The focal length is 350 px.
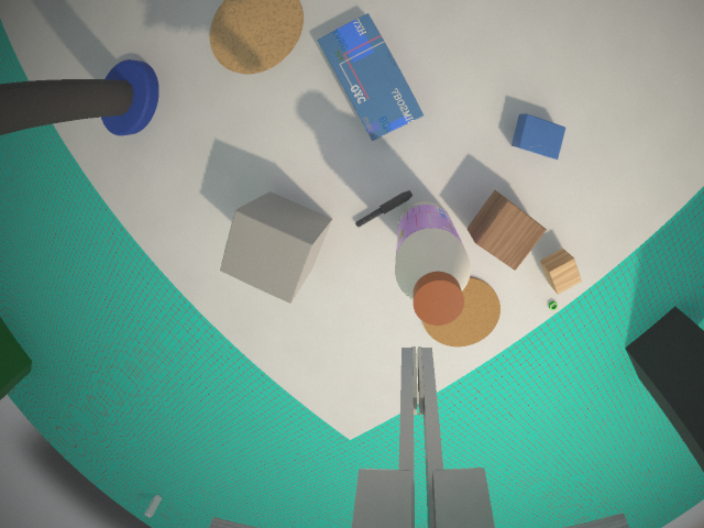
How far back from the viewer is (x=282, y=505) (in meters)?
1.94

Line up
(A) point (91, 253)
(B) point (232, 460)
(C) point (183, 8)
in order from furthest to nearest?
(B) point (232, 460) > (A) point (91, 253) > (C) point (183, 8)

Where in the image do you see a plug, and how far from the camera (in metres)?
(386, 207), 0.332 metres

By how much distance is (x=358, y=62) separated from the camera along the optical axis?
275mm

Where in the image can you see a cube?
[560, 271]

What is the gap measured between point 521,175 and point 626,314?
1.28 meters

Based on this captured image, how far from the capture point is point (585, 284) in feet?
1.11

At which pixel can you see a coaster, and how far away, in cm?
[472,317], 36.9 cm

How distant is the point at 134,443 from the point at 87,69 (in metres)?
2.56

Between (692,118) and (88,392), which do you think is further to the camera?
(88,392)

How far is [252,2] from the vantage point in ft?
0.91

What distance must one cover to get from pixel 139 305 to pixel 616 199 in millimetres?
1740

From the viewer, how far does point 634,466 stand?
1476 mm

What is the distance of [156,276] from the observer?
4.451 ft

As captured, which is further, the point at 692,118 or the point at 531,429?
the point at 531,429

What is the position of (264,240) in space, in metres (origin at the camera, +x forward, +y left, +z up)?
(0.284, 0.073, 0.019)

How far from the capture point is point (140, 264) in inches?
53.12

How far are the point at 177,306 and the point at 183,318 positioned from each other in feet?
0.20

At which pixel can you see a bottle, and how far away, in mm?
(431,263), 214 mm

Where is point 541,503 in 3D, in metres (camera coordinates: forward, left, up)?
(1.660, -1.179, -1.576)

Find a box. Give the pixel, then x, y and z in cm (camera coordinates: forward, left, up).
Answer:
(274, 244), at (28.4, 6.4, 1.6)

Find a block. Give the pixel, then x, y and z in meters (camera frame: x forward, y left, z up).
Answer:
[505, 230], at (0.284, -0.133, 0.030)

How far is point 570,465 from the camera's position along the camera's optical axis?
1492 millimetres
